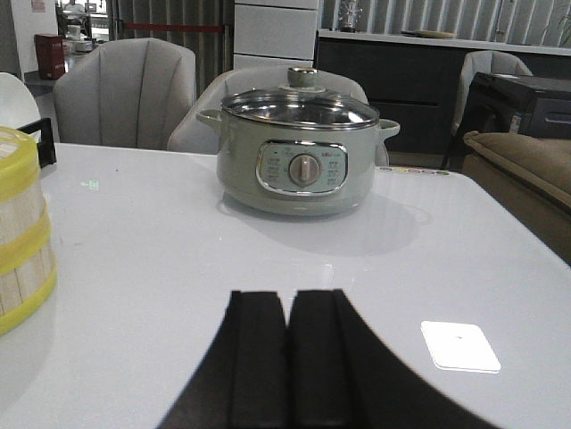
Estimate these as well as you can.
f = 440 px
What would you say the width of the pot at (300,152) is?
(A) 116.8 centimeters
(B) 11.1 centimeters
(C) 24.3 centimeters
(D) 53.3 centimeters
C
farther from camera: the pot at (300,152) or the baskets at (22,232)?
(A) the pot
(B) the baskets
A
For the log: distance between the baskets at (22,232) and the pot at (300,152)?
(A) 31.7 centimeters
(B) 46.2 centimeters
A
